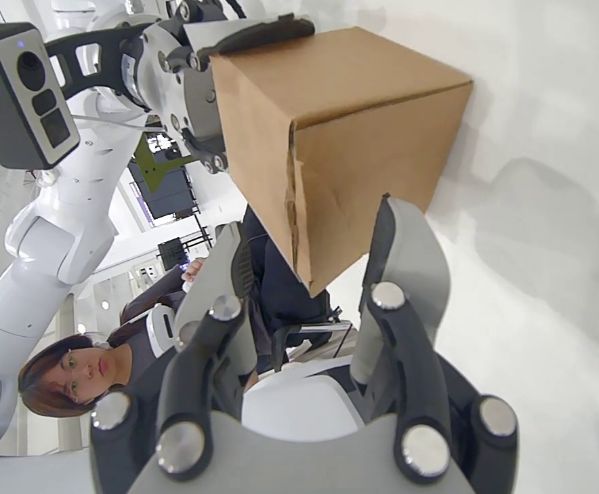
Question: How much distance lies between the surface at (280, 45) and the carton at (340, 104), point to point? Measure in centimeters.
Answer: 6.3 centimeters.

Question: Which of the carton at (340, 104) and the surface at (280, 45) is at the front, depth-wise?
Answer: The carton at (340, 104).

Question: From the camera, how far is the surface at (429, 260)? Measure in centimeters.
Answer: 9.0 centimeters.

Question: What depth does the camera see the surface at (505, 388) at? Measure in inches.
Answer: 7.2 inches.

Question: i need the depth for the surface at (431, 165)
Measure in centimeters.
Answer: 14.4 centimeters.

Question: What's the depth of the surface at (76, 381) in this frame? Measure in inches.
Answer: 33.5 inches.

